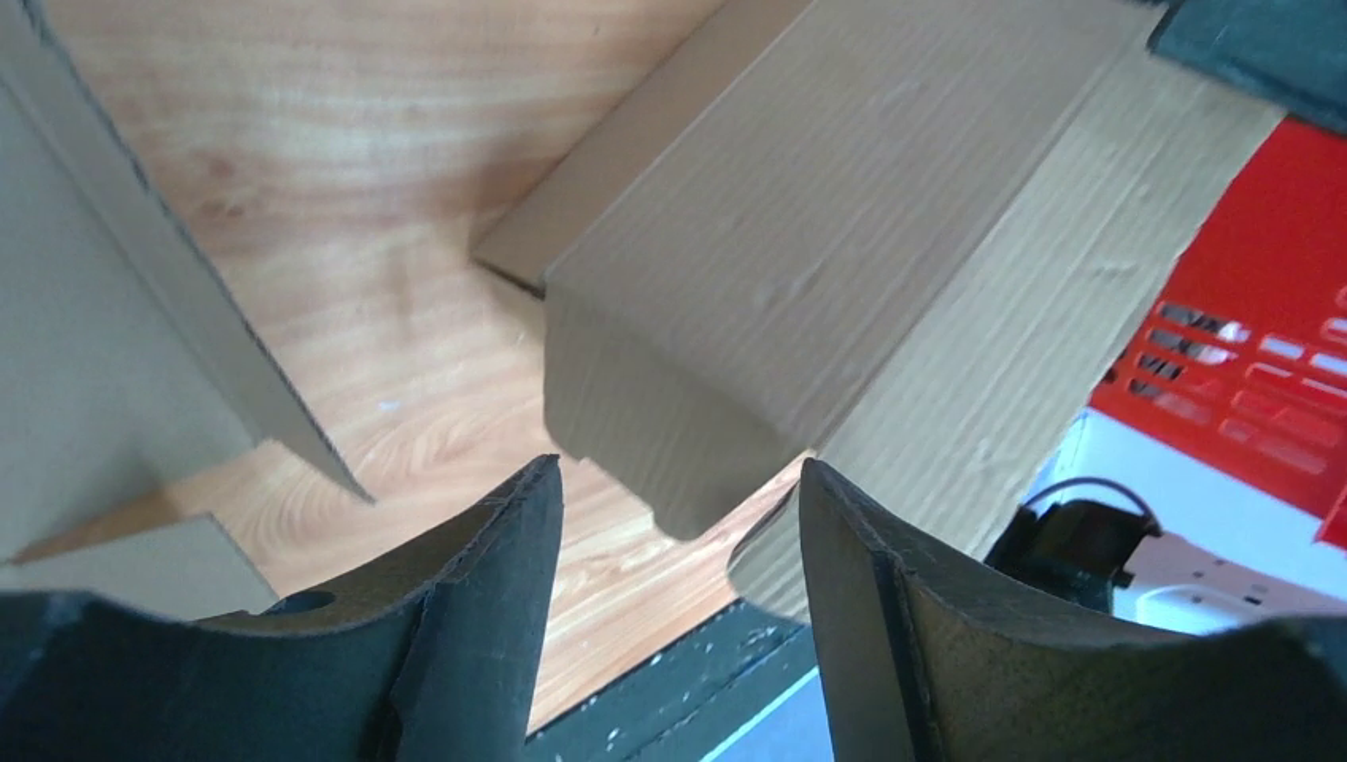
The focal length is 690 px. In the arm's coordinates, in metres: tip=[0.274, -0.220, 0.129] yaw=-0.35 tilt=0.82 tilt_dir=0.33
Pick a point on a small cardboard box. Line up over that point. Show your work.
Small cardboard box: at (853, 238)
Going straight down, the gripper lands at: (450, 326)
Error right in the image ~ 0.078 m
Error up in the image ~ 0.038 m
Image right, in the arm's axes = (cos(yaw), sin(yaw)) = (cos(-0.35), sin(-0.35)) = (0.939, -0.343)
Image up, in the arm's axes = (-sin(yaw), cos(yaw)) = (0.343, 0.939)
Move = error right * image right + error up * image up = 0.078 * (0.939, -0.343) + 0.038 * (0.343, 0.939) = (0.086, 0.009) m
New position = tip + move = (0.274, -0.220) + (0.086, 0.009) = (0.360, -0.211) m
Distance to move = sqrt(0.086**2 + 0.009**2) = 0.086 m
Lined up to begin with (within 0.02 m)? 0.086 >= 0.02, so no
